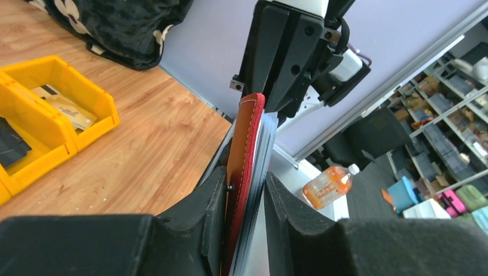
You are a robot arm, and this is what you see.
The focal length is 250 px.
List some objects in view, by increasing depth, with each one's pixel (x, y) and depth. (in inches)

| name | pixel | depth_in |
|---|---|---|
| black plastic part | [278, 62] | 8.3 |
| yellow plastic bin | [46, 132] | 17.3 |
| yellow plastic bin | [52, 71] | 20.3 |
| beige cardboard package | [80, 118] | 20.7 |
| black floral bag | [132, 34] | 26.3 |
| orange drink bottle | [334, 182] | 31.3 |
| black chair | [368, 138] | 101.5 |
| pink box | [449, 199] | 140.0 |
| blue plastic container | [402, 194] | 144.5 |
| metal storage shelf | [462, 173] | 144.9 |

